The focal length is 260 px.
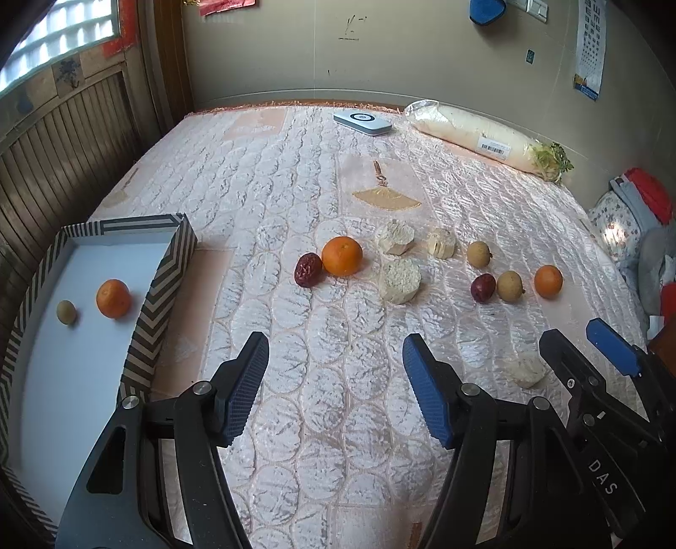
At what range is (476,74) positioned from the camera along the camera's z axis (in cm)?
50.8

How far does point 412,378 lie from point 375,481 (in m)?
0.083

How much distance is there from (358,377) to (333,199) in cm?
18.3

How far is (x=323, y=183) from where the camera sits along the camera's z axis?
287 millimetres

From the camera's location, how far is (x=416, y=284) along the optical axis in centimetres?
18.7

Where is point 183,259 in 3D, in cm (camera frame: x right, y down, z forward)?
(-13.0, -1.4, 19.8)

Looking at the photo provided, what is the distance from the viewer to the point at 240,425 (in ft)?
0.238

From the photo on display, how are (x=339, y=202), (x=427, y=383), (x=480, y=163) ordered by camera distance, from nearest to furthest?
(x=427, y=383) → (x=339, y=202) → (x=480, y=163)

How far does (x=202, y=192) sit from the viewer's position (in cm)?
27.4

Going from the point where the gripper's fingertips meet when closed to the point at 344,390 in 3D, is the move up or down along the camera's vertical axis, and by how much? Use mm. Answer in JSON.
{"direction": "down", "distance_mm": 39}

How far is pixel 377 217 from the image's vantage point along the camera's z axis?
0.255m

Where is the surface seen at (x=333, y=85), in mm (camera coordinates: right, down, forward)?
(-1, -534, 587)

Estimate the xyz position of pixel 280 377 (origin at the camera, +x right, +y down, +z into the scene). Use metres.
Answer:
(-0.035, 0.067, 0.160)

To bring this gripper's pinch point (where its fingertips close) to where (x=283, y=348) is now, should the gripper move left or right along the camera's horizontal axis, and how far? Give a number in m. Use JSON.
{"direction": "left", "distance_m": 0.035}

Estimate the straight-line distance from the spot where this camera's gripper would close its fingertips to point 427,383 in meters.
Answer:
0.057

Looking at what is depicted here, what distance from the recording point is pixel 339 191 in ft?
0.917

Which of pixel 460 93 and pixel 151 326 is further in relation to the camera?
pixel 460 93

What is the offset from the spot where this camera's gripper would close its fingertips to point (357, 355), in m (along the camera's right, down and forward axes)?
(0.016, 0.019, 0.041)

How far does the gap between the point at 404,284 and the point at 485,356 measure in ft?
0.287

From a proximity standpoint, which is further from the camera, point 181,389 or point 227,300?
point 227,300

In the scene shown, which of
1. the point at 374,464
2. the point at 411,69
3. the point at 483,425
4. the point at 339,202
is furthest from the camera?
the point at 411,69

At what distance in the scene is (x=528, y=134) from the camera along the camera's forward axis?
0.630 m

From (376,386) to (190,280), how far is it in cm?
17.1

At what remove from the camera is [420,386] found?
3.58 inches

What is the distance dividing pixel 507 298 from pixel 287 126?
412 millimetres

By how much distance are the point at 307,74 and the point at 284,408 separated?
29.93 inches

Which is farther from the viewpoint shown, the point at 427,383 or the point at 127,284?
the point at 127,284
